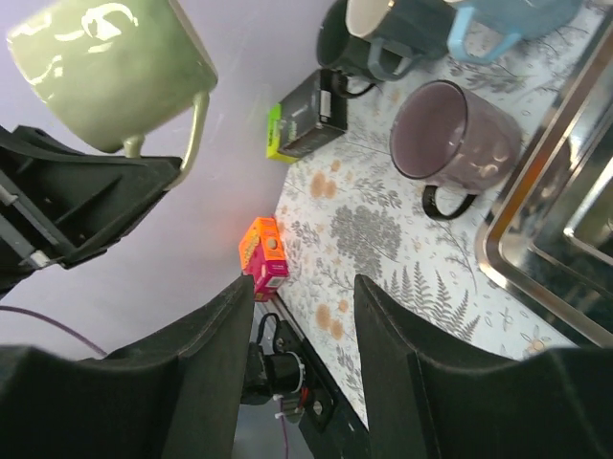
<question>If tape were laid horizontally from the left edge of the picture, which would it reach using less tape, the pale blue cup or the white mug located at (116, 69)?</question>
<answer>The white mug</answer>
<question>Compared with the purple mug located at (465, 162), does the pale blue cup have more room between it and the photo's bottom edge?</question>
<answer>Yes</answer>
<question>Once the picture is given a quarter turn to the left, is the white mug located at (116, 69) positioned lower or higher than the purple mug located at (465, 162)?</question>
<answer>Lower</answer>
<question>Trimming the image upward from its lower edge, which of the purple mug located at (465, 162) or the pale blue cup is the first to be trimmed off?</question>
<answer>The purple mug</answer>
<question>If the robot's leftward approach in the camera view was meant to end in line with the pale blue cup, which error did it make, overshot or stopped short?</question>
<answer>Overshot</answer>
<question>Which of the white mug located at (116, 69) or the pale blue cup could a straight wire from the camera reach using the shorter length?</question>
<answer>The white mug</answer>
